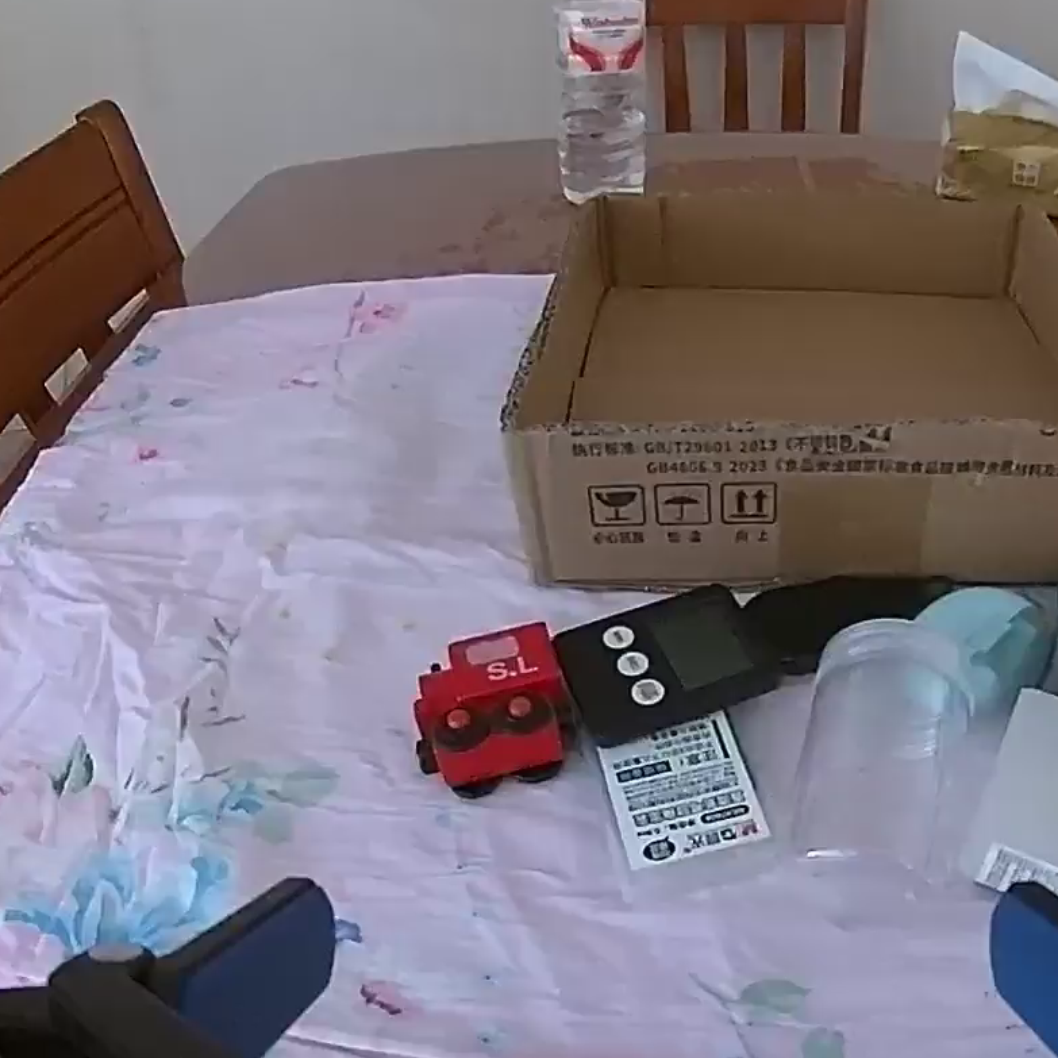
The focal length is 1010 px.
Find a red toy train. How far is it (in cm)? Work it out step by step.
Location: (491, 715)
Edge pixels: (419, 731), (566, 694)
Span in pixels = sqrt((566 - 419)^2 + (731 - 694)^2) = 152 px
True span: about 5.0 cm
Depth = focal length * true span / span in pixels = 1010 * 5.0 / 152 = 33.2 cm
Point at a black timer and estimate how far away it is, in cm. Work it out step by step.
Location: (672, 661)
Edge pixels: (571, 695), (749, 635)
Span in pixels = sqrt((749 - 571)^2 + (695 - 635)^2) = 188 px
True span: about 6.6 cm
Depth = focal length * true span / span in pixels = 1010 * 6.6 / 188 = 35.5 cm
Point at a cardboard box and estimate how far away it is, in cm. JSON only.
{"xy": [761, 387], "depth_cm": 47.3}
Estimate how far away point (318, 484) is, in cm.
44.7
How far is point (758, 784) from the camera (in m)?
0.333
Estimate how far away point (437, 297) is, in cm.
57.5
